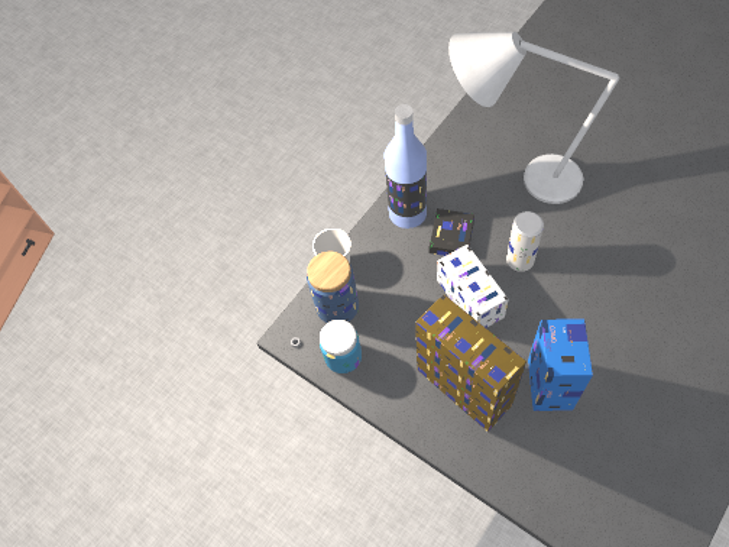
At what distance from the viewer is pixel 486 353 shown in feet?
3.512

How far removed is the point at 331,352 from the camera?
3.983 feet

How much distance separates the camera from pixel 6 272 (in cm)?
245.2

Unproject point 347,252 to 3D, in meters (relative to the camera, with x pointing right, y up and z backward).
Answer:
(-0.030, 0.038, -1.308)

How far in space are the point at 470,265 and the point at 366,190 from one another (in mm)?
1265

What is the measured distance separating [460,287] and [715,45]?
2.885 feet

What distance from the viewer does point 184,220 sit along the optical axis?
2507 mm

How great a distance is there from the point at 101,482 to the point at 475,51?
1633 mm

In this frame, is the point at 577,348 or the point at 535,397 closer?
the point at 577,348

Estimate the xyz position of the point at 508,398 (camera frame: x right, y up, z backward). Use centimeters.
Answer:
(23.1, -20.1, -115.6)

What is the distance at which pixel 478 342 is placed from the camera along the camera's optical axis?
1.080 meters

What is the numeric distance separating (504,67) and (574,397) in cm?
54.3

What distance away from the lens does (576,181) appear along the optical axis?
142.9 centimetres

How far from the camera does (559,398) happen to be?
1.176m

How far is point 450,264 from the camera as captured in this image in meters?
1.294

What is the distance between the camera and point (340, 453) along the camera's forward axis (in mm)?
2083

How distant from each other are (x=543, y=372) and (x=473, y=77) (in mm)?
479

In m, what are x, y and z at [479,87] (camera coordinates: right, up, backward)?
(0.185, 0.299, -1.156)

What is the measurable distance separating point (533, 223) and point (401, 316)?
292 mm
